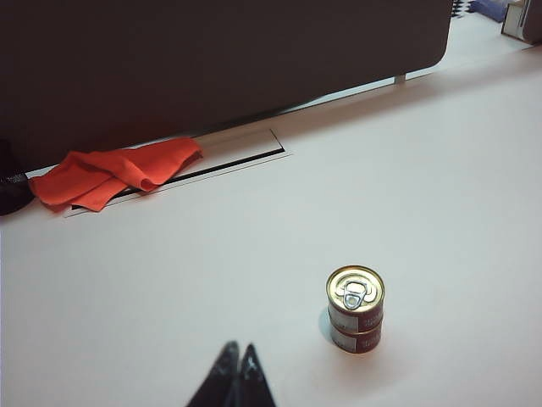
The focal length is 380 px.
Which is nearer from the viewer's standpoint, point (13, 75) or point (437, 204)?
point (437, 204)

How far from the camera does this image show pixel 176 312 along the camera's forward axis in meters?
0.459

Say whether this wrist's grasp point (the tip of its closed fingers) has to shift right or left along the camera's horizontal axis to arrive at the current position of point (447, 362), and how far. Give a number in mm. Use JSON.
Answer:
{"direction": "right", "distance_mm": 173}

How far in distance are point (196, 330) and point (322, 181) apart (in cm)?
30.5

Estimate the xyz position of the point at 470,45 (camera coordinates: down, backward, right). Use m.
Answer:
(-0.401, -0.973, 0.484)

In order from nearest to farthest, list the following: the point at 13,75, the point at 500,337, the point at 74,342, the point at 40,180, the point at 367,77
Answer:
1. the point at 500,337
2. the point at 74,342
3. the point at 13,75
4. the point at 40,180
5. the point at 367,77

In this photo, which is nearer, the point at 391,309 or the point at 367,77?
the point at 391,309

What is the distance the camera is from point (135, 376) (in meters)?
0.403

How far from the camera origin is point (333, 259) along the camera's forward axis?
1.613 ft

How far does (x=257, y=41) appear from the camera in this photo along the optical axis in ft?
2.263

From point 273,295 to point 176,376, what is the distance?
136mm

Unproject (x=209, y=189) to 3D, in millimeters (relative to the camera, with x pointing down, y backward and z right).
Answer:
(-25, -642, -115)

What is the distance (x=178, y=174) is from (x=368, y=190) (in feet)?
1.098

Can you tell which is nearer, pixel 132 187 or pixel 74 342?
pixel 74 342

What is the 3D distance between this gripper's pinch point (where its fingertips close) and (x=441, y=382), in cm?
33.5

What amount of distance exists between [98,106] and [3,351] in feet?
1.358

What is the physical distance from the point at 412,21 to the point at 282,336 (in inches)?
26.01

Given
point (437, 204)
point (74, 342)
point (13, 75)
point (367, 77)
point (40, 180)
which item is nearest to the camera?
point (74, 342)

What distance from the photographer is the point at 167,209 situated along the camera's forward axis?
61.6 cm

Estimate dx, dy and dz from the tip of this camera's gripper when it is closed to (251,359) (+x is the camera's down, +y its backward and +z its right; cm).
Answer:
(12.4, -30.6, -1.9)

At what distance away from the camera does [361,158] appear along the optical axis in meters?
0.656

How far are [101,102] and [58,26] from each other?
0.431 feet

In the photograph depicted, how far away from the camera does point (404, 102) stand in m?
0.790

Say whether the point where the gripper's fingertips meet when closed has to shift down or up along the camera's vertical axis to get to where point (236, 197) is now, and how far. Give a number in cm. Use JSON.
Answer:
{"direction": "up", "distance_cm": 5.0}

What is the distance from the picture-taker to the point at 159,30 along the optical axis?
628 mm

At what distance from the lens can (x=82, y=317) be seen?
47.1 centimetres

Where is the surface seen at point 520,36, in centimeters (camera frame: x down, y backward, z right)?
(-40.6, -93.1, 58.6)
